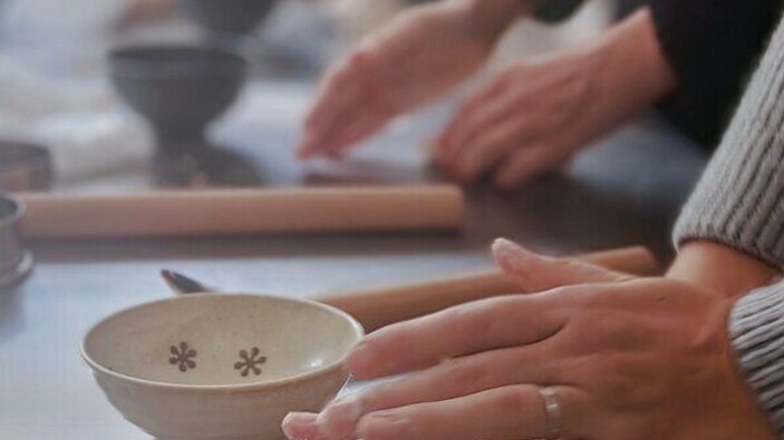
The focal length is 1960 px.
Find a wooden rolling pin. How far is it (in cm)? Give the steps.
Location: (243, 212)
Edges: (22, 222), (461, 205)
Size in pixels = sqrt((461 - 22)**2 + (222 - 205)**2) = 439 px
True size ~ 33.7 cm
Depth = focal length * true size / size in pixels = 1960 * 33.7 / 439 = 150.5 cm
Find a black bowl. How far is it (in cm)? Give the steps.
Location: (177, 85)
Edges: (112, 80), (239, 89)
Size in pixels = sqrt((239 - 112)**2 + (89 - 80)**2) = 127 px
True size ~ 11.0 cm
Depth = focal length * true size / size in pixels = 1960 * 11.0 / 127 = 169.8 cm
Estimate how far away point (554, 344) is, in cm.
113.2
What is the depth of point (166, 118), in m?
1.687
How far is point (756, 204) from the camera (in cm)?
126.8
